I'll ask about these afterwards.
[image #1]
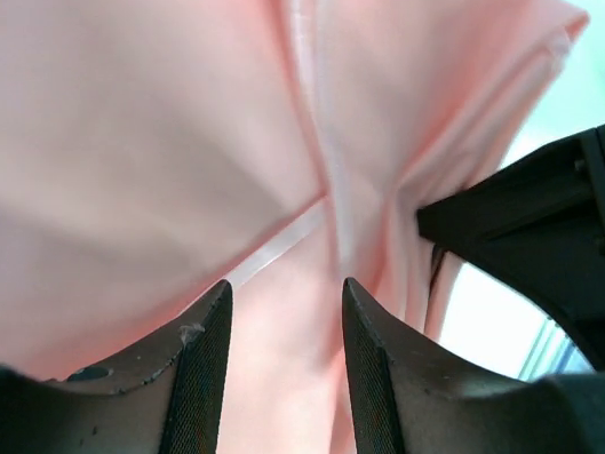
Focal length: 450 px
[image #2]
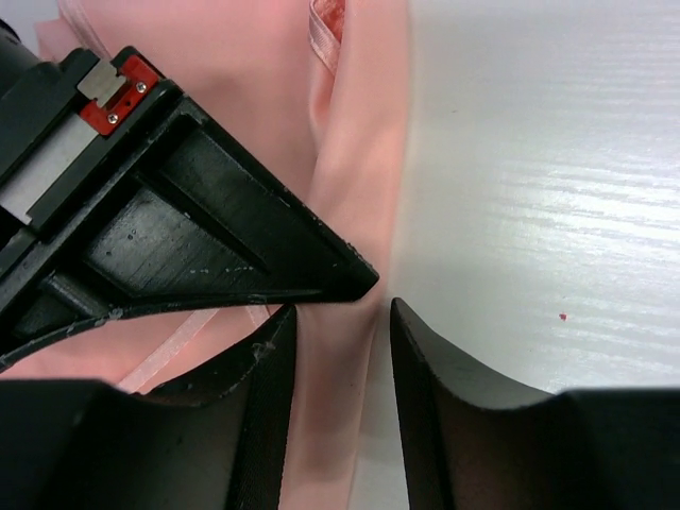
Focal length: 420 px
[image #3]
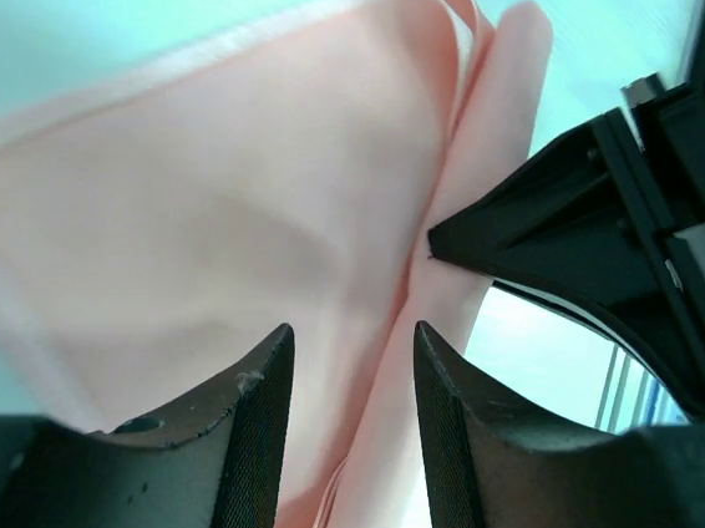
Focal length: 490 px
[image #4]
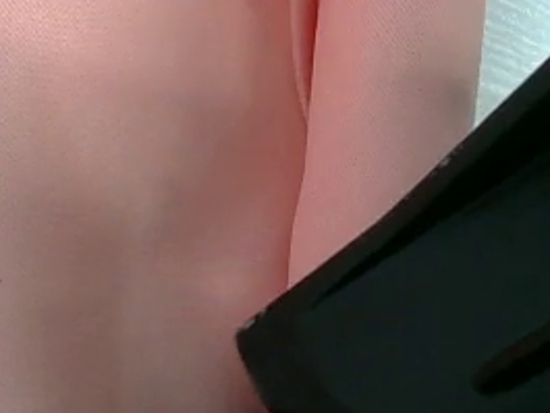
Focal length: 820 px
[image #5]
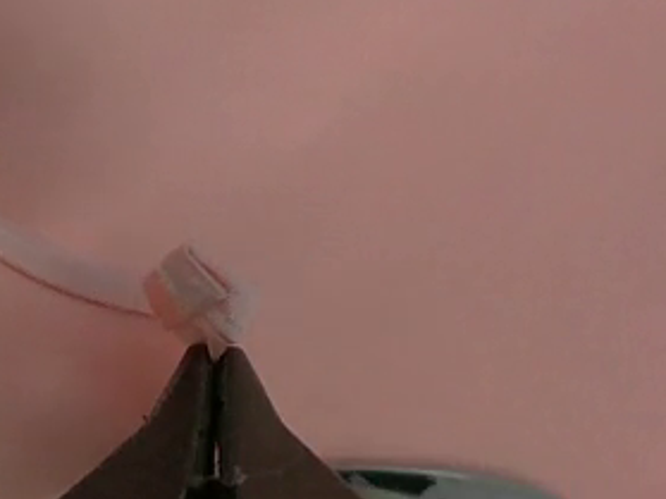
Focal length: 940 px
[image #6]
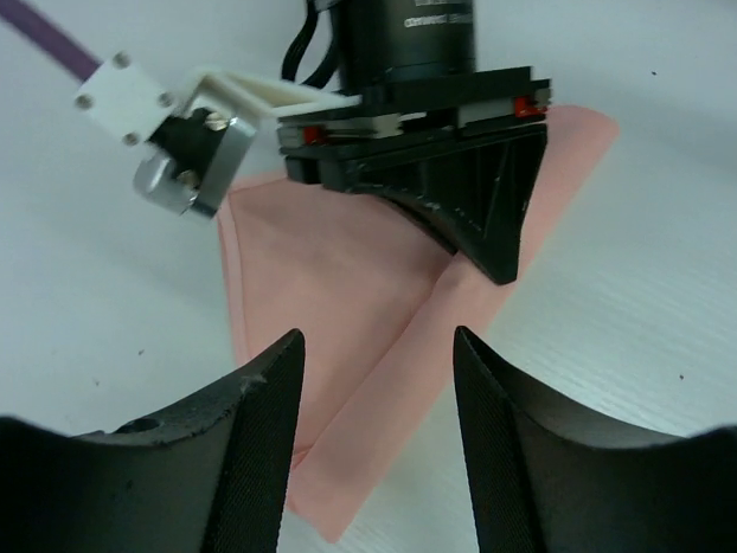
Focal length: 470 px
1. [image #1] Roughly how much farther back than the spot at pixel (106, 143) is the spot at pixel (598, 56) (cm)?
16.5 centimeters
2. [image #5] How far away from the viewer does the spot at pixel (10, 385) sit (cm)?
19.1 centimeters
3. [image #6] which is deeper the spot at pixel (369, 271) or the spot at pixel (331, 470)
The spot at pixel (369, 271)
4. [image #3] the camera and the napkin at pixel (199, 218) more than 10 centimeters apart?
Yes
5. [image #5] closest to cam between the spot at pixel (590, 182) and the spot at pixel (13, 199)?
The spot at pixel (13, 199)
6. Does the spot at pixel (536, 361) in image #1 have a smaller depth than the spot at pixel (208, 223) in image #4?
No
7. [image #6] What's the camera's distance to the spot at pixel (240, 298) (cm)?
26.9 centimeters
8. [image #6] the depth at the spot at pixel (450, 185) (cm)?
19.1 centimeters
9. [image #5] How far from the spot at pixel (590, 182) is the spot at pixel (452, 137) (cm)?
4.6 centimeters
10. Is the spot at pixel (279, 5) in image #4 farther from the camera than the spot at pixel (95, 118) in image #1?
Yes
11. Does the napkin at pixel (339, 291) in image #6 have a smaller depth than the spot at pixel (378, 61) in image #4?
No
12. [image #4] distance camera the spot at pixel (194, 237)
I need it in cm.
13.7 centimeters
